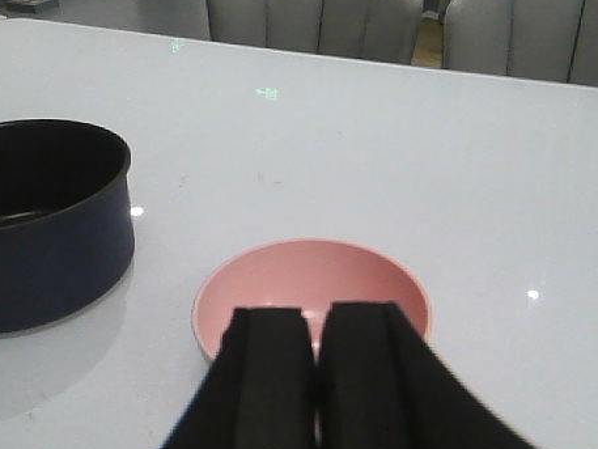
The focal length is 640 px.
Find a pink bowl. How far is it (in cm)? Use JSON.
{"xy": [309, 274], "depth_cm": 42.9}
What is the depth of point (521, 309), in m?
0.46
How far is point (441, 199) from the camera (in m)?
0.59
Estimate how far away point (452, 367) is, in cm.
40.6
